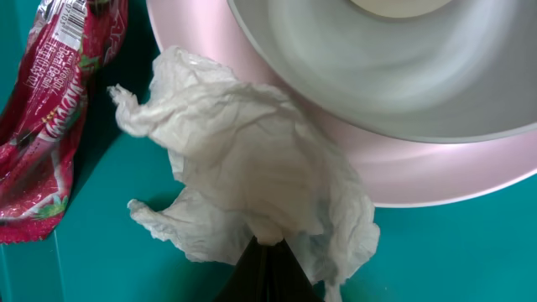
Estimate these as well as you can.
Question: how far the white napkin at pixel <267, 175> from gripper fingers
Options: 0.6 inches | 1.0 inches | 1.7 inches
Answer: 1.0 inches

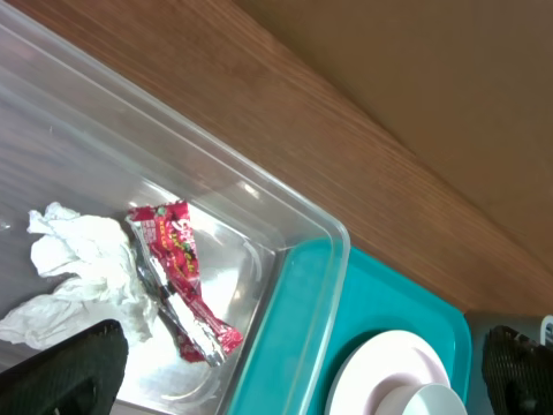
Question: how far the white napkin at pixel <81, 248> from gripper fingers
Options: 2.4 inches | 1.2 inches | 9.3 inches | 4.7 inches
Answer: 9.3 inches

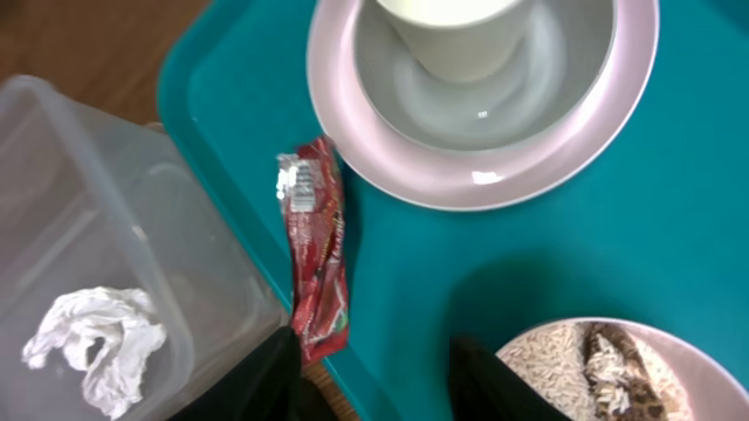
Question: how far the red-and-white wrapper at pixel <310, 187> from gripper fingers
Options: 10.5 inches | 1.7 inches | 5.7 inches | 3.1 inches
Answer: 5.7 inches

